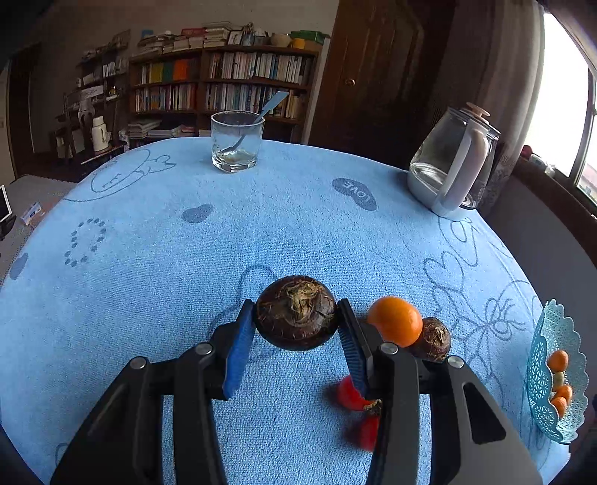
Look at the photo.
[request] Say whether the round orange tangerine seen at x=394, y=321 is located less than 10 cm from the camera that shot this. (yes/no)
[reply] no
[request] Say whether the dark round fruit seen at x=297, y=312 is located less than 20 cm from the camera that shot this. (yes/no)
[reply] yes
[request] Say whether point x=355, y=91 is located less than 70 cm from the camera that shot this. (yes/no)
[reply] no
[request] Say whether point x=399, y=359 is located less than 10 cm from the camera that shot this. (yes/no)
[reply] yes
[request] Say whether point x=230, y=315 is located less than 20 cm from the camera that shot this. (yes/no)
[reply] yes
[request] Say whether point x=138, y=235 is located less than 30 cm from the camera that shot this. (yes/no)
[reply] yes
